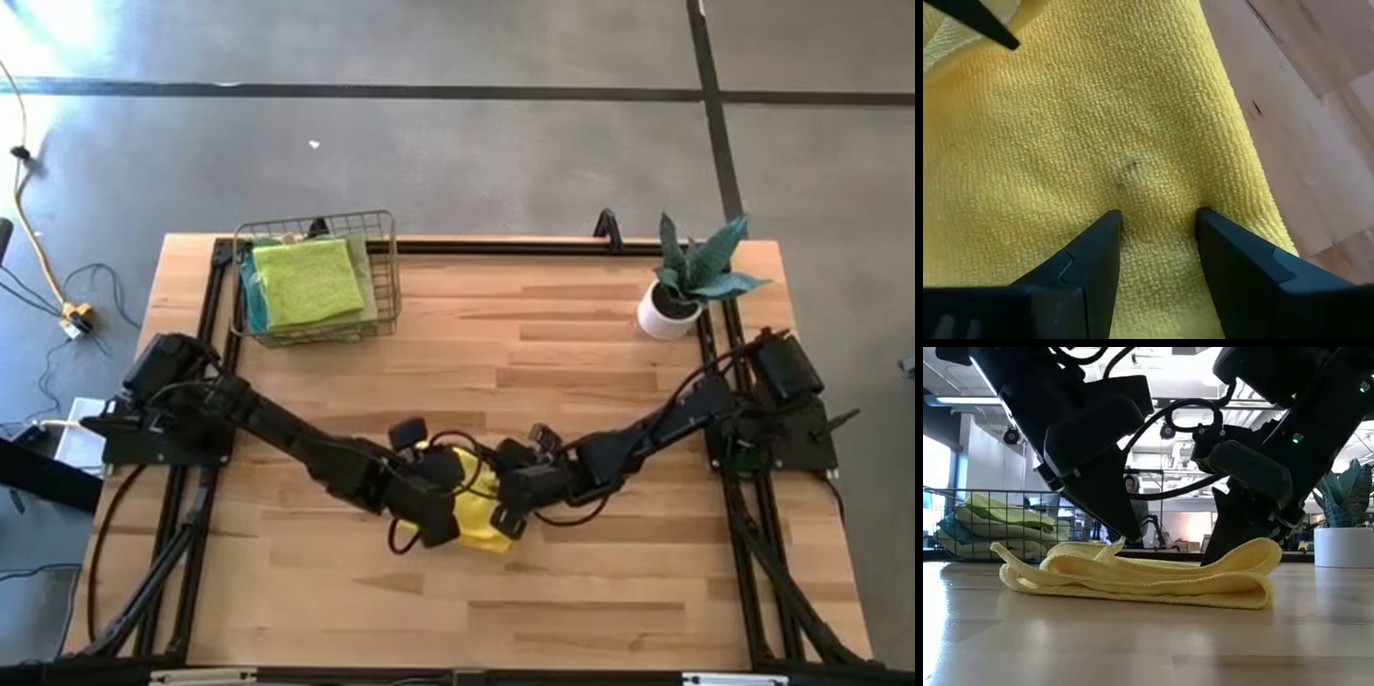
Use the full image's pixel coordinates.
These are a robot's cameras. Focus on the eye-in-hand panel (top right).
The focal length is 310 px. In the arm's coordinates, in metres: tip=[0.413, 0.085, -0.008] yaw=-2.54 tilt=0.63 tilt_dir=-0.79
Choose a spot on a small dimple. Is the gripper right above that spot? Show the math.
Small dimple: pixel (1129, 174)
Where the gripper would land: (1162, 223)
Gap right in the image ≈ -0.011 m
Gap up in the image ≈ 0.016 m
Image right, in the arm's axes = (cos(yaw), sin(yaw)) = (cos(-2.54), sin(-2.54)) = (-0.824, -0.566)
Image up, in the arm's axes = (-sin(yaw), cos(yaw)) = (0.566, -0.824)
Move = gap right · image right + gap up · image up = -0.011 · (-0.824, -0.566) + 0.016 · (0.566, -0.824) = (0.018, -0.007) m
Goal = tip + move = (0.413, 0.085) + (0.018, -0.007) = (0.431, 0.078) m
Distance to move = √(0.018² + (-0.007)²) = 0.019 m
Lined up (within 0.02 m)? 0.019 < 0.02, so yes
